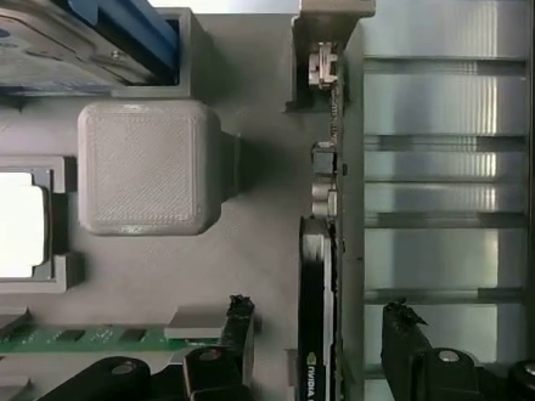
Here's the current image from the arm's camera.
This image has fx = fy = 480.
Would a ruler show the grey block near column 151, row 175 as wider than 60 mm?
No.

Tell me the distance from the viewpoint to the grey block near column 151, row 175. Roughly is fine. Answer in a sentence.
The distance between the lens and the grey block near column 151, row 175 is 99 mm.

